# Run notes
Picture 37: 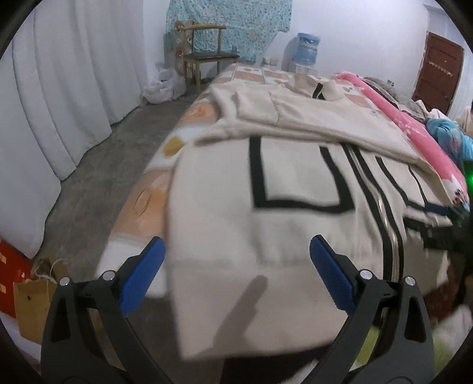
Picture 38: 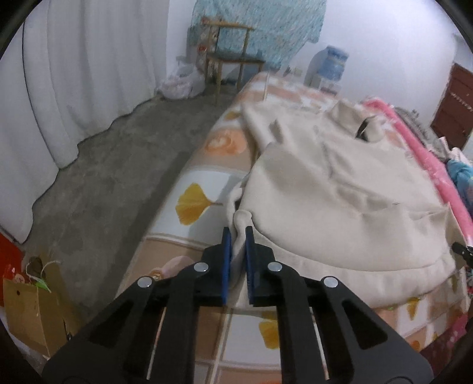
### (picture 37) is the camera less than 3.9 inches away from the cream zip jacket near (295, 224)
no

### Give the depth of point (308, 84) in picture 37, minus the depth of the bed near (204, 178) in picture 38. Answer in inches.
7.1 inches

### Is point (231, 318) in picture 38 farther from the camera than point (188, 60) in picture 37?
no

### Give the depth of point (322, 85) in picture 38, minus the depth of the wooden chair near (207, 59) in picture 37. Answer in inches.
14.6 inches

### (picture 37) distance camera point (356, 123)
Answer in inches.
12.2 inches

